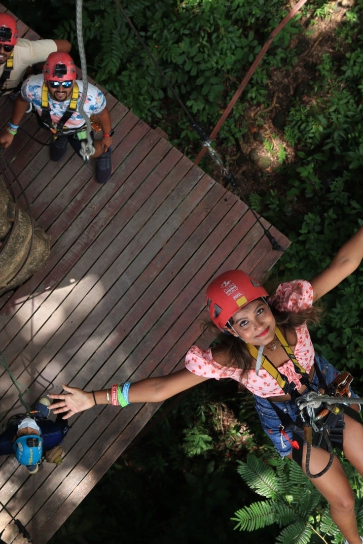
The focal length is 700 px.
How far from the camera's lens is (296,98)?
23.5 ft

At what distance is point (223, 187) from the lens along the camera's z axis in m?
5.69

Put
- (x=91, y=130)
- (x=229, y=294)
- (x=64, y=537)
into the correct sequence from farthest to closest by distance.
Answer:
(x=64, y=537) → (x=91, y=130) → (x=229, y=294)

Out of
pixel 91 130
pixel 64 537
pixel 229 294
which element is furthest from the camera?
pixel 64 537

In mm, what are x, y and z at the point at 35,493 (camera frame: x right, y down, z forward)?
(-1105, 1672, 5245)

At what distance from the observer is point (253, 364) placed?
3.81m

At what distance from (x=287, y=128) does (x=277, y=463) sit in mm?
3585

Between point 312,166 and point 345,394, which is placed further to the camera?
point 312,166

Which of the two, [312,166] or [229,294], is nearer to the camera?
[229,294]

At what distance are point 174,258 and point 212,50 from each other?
2.60 meters

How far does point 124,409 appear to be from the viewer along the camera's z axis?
5.34 metres

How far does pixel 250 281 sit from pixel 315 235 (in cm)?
317

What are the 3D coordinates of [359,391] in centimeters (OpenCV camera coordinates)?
(171, 114, 657)

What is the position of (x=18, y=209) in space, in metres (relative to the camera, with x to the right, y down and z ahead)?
(-1.10, -0.41, 4.94)

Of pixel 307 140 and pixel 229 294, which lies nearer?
pixel 229 294

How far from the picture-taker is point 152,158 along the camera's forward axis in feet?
18.9

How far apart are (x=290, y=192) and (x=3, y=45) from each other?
3.04m

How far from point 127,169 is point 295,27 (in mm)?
2586

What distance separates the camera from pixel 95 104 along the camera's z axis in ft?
16.9

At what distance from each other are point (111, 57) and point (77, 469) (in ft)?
12.6

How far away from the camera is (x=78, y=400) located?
398 cm

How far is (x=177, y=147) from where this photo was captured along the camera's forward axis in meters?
7.19

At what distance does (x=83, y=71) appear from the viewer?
3.94 metres
